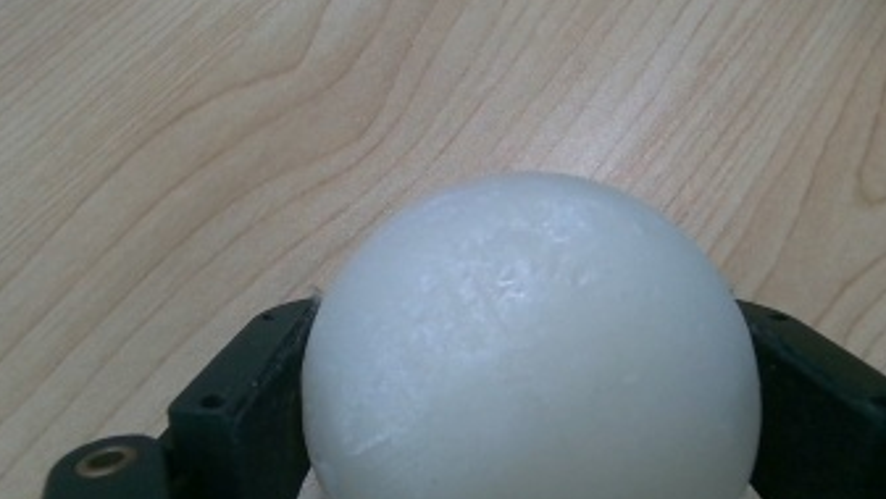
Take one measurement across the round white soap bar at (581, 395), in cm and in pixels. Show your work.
True size ≈ 6.0 cm
Opposite edges: (303, 395), (758, 395)
Size in pixels = 758 - 303 = 455 px
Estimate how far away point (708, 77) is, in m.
0.125
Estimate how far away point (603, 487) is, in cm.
6.5
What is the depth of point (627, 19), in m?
0.130
